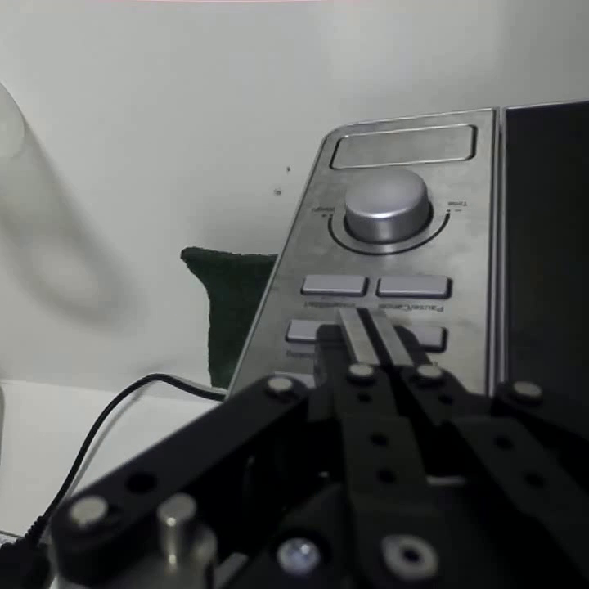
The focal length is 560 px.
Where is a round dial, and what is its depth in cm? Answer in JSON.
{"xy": [386, 200], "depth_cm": 20.6}
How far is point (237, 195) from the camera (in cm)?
35.2
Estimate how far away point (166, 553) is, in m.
0.087
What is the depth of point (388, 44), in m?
0.257
